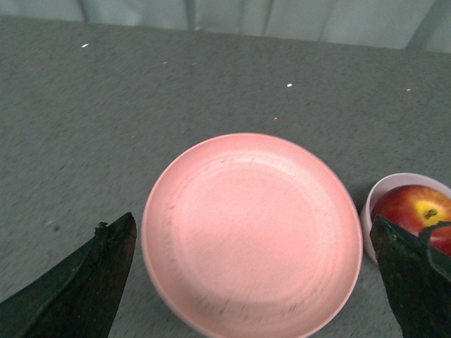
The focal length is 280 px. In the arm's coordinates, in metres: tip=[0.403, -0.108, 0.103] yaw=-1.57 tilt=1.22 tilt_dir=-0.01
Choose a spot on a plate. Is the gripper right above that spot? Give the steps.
Plate: pixel (252, 246)
Spot straight below the gripper: (224, 331)
Error right in the image: about 0.029 m
Error up in the image: about 0.081 m
Image right, in the arm's axes = (cos(yaw), sin(yaw)) = (cos(-1.57), sin(-1.57)) = (0.001, -1.000)
Image up, in the arm's axes = (-sin(yaw), cos(yaw)) = (1.000, 0.001)
Move = error right * image right + error up * image up = 0.029 * (0.001, -1.000) + 0.081 * (1.000, 0.001) = (0.081, -0.029) m
Target = tip + move = (0.403, -0.108) + (0.081, -0.029) = (0.484, -0.137) m
Length of the move = sqrt(0.081^2 + (-0.029)^2) = 0.086 m
Lined up (within 0.02 m)? 0.086 >= 0.02, so no
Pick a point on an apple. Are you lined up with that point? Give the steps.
Apple: pixel (414, 207)
Spot straight below the gripper: (224, 331)
Error right in the image: about 0.178 m
Error up in the image: about 0.096 m
Image right, in the arm's axes = (cos(yaw), sin(yaw)) = (cos(-1.57), sin(-1.57)) = (0.001, -1.000)
Image up, in the arm's axes = (-sin(yaw), cos(yaw)) = (1.000, 0.001)
Move = error right * image right + error up * image up = 0.178 * (0.001, -1.000) + 0.096 * (1.000, 0.001) = (0.096, -0.178) m
Target = tip + move = (0.403, -0.108) + (0.096, -0.178) = (0.499, -0.286) m
Length of the move = sqrt(0.096^2 + (-0.178)^2) = 0.202 m
Lined up (within 0.02 m)? 0.202 >= 0.02, so no
